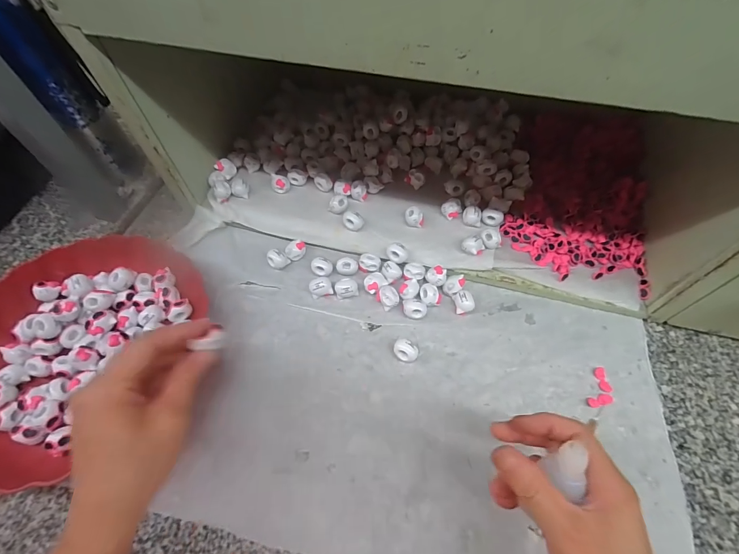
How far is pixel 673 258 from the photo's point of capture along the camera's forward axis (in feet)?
1.182

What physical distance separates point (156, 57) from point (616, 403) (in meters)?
0.621

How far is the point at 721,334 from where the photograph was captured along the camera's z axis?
0.377m

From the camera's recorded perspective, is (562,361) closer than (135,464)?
No

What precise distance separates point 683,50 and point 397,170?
1.091 feet

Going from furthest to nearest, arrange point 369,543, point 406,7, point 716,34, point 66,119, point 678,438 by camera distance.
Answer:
1. point 66,119
2. point 678,438
3. point 369,543
4. point 406,7
5. point 716,34

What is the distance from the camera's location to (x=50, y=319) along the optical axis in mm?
357

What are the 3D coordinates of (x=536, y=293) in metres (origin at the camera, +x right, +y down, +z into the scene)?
(0.190, 0.018, 0.402)

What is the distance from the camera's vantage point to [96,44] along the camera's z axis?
0.297 meters

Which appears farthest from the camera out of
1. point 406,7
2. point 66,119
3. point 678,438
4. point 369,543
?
point 66,119

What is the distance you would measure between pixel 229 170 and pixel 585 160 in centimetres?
48.8

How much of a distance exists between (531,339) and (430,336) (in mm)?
109

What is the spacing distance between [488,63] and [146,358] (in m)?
0.288

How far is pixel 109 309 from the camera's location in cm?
38.2

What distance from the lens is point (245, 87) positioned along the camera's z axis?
0.508m

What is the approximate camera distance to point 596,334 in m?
0.384

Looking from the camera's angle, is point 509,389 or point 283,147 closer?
point 509,389

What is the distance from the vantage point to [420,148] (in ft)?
1.641

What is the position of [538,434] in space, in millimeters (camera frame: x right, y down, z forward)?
(116, 109, 242)

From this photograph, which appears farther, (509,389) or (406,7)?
(509,389)

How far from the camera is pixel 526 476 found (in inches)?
8.14

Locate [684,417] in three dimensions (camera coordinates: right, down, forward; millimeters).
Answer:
(303, 135, 340)
